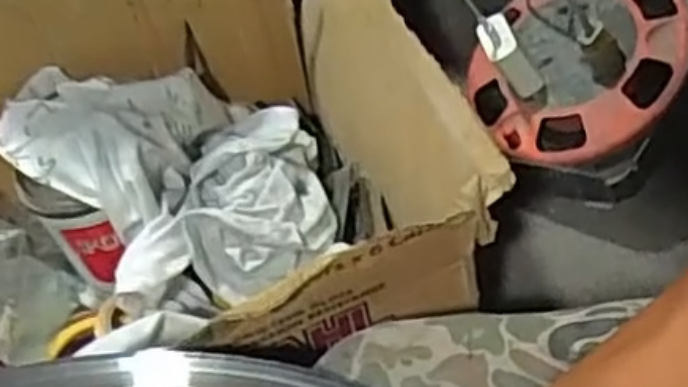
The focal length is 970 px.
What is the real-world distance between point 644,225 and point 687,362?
0.500 metres

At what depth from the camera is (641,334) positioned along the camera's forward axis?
354 mm

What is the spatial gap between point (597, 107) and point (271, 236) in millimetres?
286

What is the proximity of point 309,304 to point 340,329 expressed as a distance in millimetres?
40

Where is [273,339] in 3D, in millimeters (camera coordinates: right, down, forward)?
(-42, 88, 587)

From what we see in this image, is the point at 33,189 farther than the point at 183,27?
No

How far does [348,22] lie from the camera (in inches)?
29.06

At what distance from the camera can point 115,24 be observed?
79.0cm

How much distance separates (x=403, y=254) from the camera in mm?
575

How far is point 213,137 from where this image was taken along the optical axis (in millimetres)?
789

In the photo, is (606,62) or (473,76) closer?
(606,62)

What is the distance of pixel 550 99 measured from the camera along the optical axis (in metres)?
0.808

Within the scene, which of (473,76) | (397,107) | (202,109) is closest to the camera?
(397,107)

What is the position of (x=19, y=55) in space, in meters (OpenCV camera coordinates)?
(-0.245, -0.104, 0.783)

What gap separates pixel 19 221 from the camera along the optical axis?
820 millimetres

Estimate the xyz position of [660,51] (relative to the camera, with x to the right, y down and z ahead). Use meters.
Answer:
(0.260, -0.117, 0.780)

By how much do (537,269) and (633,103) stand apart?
16.1 centimetres

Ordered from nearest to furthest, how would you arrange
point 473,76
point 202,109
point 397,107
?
point 397,107, point 202,109, point 473,76

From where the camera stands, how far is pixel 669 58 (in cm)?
77.2

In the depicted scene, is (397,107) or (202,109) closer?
(397,107)

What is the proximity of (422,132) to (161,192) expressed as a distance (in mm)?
209

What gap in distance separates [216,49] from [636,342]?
0.556 meters

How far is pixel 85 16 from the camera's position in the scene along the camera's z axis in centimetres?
77.2
